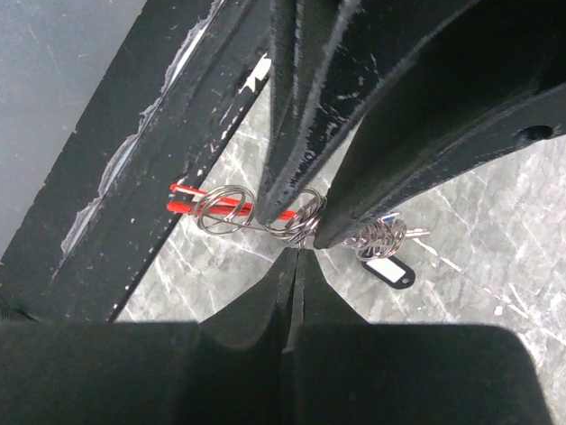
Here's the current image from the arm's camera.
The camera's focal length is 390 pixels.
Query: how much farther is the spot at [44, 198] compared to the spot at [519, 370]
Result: 13.0 inches
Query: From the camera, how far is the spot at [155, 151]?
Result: 13.3 inches
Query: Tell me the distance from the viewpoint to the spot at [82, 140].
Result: 13.7 inches
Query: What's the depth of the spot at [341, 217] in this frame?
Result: 5.2 inches
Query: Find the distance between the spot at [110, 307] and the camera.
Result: 14.1 inches
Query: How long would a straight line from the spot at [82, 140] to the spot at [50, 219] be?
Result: 3.0 inches
